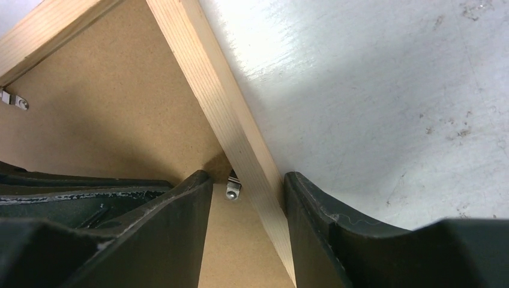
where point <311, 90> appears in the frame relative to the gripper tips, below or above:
above
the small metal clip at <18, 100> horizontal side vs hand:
left
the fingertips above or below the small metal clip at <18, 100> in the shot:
below
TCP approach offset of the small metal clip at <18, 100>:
4.7 cm
